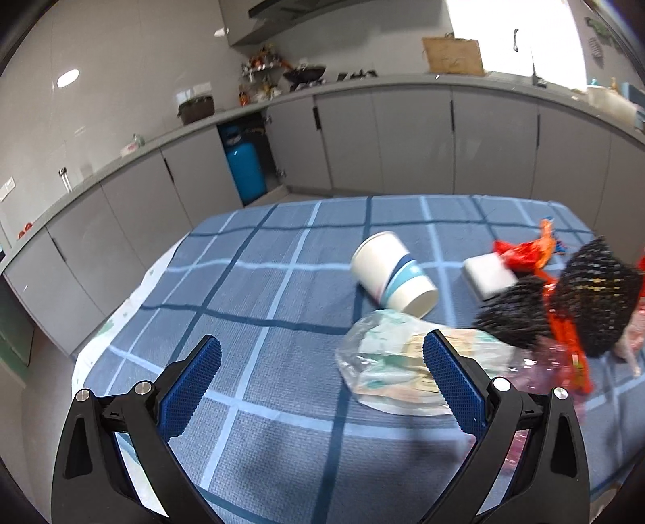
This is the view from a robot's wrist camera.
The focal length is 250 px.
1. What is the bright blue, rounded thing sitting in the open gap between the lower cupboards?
It looks like a gas cylinder.
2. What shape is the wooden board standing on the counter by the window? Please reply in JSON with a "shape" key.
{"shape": "rectangular"}
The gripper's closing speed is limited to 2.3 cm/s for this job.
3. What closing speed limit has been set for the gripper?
2.3 cm/s
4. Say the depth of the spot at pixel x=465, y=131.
90 cm
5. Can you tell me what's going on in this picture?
A black gripper reaches over a table with a blue plaid cloth holding a tipped paper cup, a crumpled plastic bag and other items, in a kitchen with grey cabinets along a curved-looking counter.
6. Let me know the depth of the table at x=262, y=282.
35 cm
